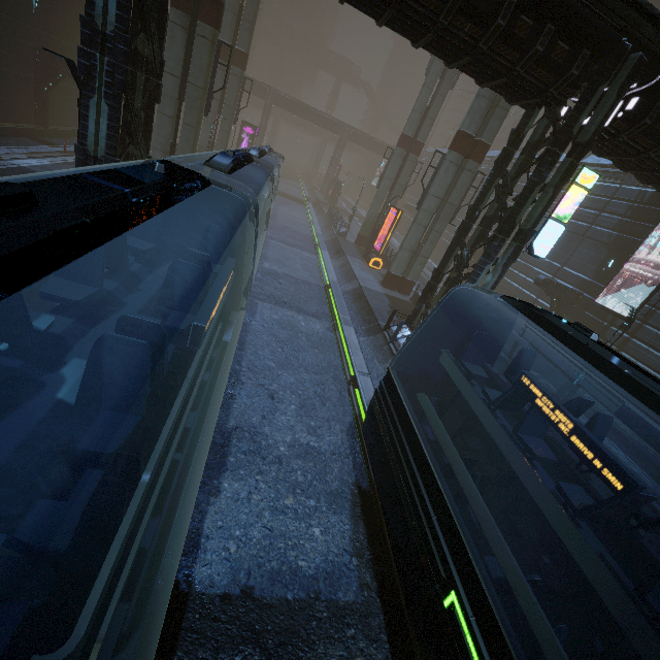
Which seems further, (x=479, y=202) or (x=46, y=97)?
(x=46, y=97)

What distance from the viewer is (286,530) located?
24.0 feet

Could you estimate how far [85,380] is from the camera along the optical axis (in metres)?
2.72

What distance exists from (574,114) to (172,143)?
59.1ft

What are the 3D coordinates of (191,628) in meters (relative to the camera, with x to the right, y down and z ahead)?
(-2.26, 4.86, 5.37)

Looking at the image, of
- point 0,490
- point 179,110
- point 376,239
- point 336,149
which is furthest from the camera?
point 336,149

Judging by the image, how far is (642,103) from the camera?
10070 mm

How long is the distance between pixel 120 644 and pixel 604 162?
3463 centimetres

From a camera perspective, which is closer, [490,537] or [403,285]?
[490,537]

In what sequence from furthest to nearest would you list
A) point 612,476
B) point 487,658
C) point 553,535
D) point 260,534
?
point 260,534 > point 553,535 > point 487,658 > point 612,476

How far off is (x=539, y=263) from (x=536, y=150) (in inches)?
646

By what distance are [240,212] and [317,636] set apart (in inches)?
323

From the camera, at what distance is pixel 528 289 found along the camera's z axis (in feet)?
89.0

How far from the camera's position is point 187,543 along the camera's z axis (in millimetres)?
6355

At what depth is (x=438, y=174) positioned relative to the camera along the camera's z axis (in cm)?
1992

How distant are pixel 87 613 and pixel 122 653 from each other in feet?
4.77

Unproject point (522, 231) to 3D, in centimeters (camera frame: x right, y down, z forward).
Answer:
(707, -362, 1212)

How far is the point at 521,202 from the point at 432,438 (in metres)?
9.27

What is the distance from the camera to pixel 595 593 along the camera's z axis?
4.98 meters

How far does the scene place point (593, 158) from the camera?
25.9 metres

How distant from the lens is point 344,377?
1348 centimetres

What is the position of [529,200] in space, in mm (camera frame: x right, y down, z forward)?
(6978, -4525, 11539)

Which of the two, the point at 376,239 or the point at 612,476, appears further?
the point at 376,239
